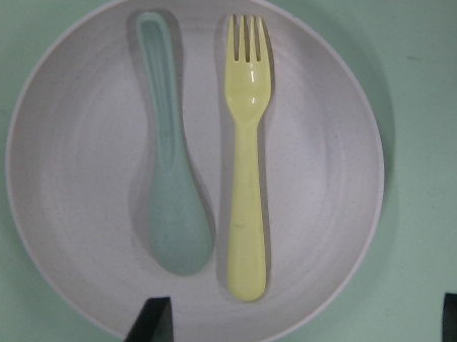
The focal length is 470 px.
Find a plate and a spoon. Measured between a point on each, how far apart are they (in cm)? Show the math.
Plate: pixel (79, 144), depth ≈ 26.8 cm
Spoon: pixel (181, 233), depth ≈ 27.2 cm
Difference across the image ≈ 7.7 cm
Depth difference = 27.2 − 26.8 = 0.4 cm
Straight-line distance = √(difference across the image² + depth difference²) = √(7.7² + 0.4²) = 7.7 cm
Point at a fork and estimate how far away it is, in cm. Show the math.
Location: (249, 78)
Opposite edges: (248, 17), (248, 300)
Span in pixels = 300 − 17 = 283 px
Real span ≈ 16.2 cm
Depth = focal length × real span / span in pixels = 470 × 16.2 / 283 = 26.9 cm
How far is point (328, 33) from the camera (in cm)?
26.4
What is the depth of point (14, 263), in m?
0.28
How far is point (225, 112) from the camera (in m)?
0.27
